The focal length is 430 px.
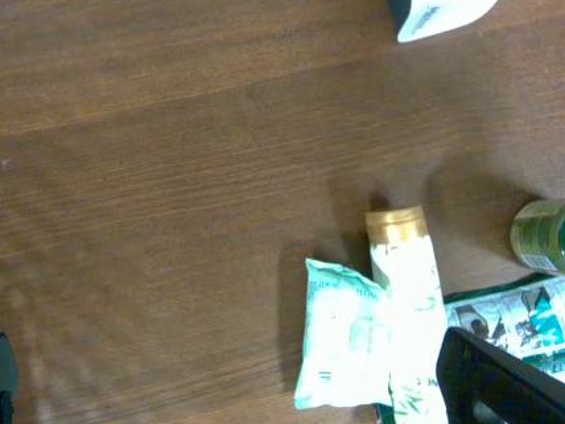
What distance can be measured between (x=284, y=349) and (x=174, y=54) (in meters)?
0.290

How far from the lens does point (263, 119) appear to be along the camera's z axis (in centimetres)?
40.0

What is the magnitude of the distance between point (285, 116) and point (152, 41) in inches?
5.67

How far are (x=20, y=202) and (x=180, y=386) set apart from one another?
0.725 feet

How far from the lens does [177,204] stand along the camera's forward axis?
38.5 centimetres

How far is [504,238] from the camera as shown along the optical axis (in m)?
0.429

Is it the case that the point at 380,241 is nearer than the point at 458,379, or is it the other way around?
the point at 458,379

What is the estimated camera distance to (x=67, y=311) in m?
0.367

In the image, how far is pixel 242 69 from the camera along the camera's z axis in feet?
1.308

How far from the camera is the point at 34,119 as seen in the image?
36.9 cm

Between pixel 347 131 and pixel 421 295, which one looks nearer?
pixel 421 295

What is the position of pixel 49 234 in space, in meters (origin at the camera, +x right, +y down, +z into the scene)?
(-0.212, 0.021, 0.367)

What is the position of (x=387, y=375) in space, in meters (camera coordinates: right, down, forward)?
(0.087, 0.139, 0.378)

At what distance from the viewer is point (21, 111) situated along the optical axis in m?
0.367

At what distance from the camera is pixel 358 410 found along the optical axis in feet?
1.318

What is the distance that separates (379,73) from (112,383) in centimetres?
37.8

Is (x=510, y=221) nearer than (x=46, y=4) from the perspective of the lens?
No

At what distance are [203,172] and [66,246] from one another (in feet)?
0.466

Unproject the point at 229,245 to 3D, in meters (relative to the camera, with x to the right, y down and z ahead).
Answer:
(-0.050, 0.030, 0.391)

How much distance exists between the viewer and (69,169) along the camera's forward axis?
0.372 meters

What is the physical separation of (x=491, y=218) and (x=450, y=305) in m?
0.091
